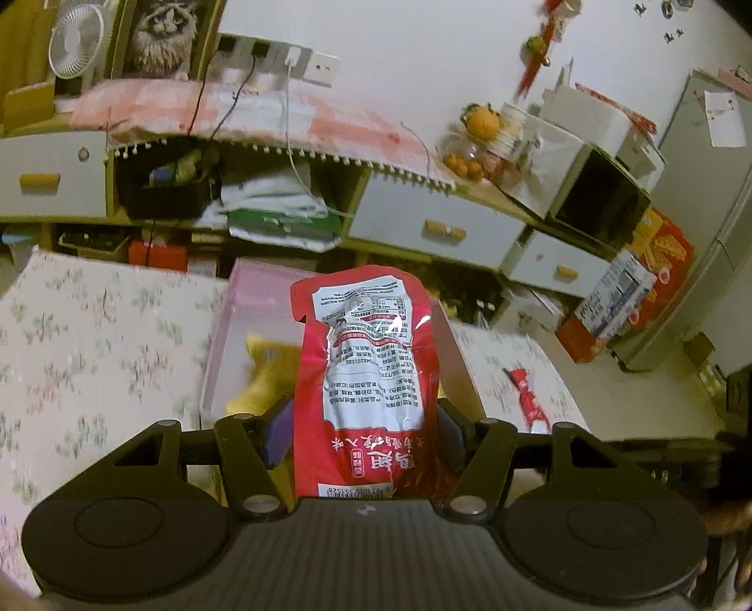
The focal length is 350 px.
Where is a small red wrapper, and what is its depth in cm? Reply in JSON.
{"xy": [528, 395], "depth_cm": 43.8}
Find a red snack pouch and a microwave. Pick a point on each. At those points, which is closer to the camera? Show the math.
Red snack pouch: at (371, 376), depth ~ 13.6 cm
Microwave: at (597, 187), depth ~ 77.8 cm
Depths: 13.6 < 77.8
Answer: red snack pouch
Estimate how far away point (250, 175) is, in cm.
71.9
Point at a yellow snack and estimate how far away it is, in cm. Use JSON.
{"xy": [263, 371], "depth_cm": 25.4}
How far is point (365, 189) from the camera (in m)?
0.722
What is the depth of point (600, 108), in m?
0.652
